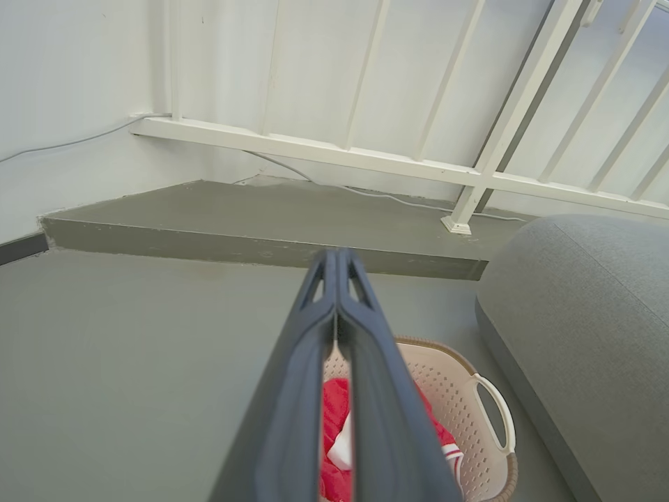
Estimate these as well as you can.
| depth to the point at (98, 413) | 46 cm |
| more remote of the point at (496, 147) and the basket at (470, 411) | the point at (496, 147) |
| Distance (the basket at (470, 411), the point at (360, 60)) | 85 cm |
| distance between the point at (424, 283) and the point at (134, 258) | 68 cm |
| the point at (360, 60) depth (from camera) | 89 cm |
